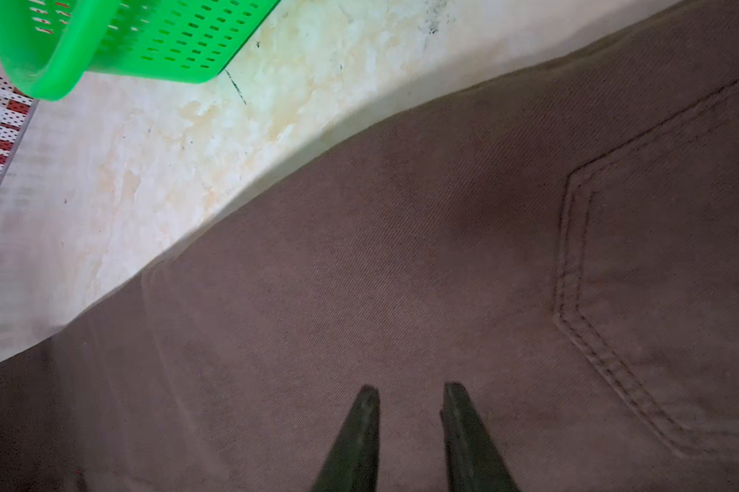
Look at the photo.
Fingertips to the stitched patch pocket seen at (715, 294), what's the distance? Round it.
11 cm
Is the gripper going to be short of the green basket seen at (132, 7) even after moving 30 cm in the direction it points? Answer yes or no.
no
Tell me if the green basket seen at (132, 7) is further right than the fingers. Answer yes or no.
no
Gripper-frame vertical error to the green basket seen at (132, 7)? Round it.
11 cm up
